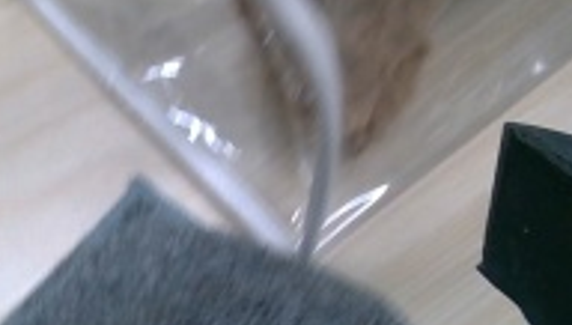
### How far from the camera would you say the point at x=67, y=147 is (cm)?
Somewhere near 25.3 cm.

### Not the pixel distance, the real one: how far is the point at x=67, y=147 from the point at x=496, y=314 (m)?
roughly 0.167 m

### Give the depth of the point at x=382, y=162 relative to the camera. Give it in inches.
10.0 in.

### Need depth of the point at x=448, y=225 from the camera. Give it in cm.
Around 24.1 cm.

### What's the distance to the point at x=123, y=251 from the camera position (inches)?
The point at x=123, y=251 sits about 7.9 in away.

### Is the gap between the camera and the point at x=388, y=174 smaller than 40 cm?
Yes

